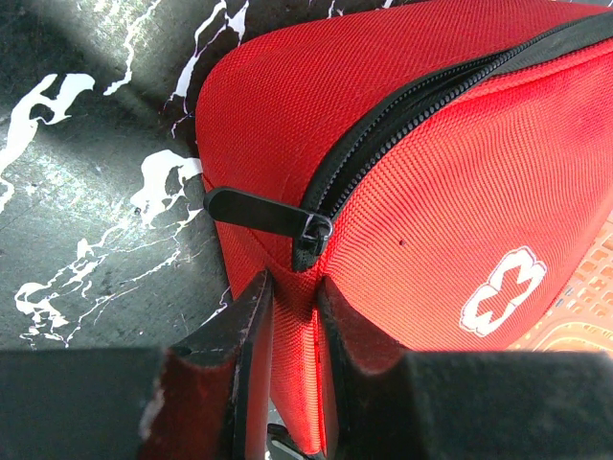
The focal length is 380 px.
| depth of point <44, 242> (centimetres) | 16 |
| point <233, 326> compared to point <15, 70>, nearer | point <233, 326> |
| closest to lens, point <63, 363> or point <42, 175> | point <63, 363> |
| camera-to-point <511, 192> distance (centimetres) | 16 |
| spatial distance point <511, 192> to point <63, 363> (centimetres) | 17 |
